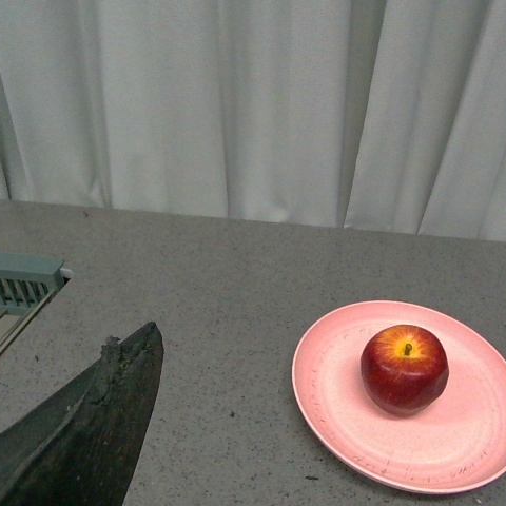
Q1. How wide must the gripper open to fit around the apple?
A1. 7.8 cm.

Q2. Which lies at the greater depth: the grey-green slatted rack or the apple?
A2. The grey-green slatted rack.

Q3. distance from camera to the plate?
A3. 40.1 cm.

